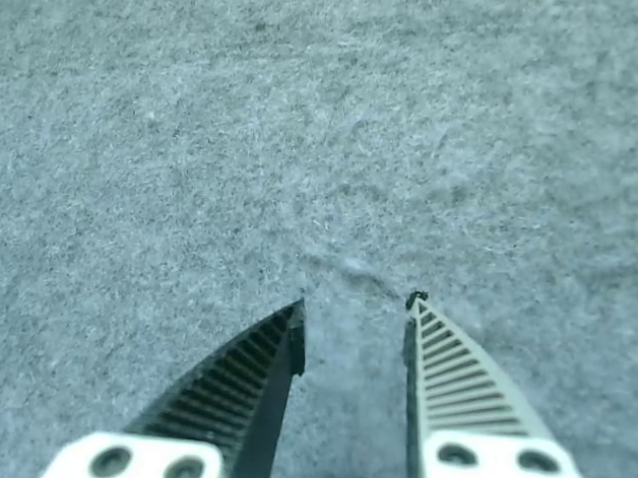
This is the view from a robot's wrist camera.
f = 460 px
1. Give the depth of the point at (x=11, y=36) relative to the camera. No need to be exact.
Approximately 26 cm.
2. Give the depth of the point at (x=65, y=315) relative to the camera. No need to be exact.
Approximately 20 cm.
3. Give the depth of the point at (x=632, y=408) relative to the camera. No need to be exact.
Approximately 12 cm.
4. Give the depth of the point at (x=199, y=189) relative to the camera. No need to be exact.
Approximately 19 cm.
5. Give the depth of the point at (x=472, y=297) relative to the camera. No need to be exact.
Approximately 14 cm.
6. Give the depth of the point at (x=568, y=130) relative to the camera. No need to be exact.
Approximately 14 cm.
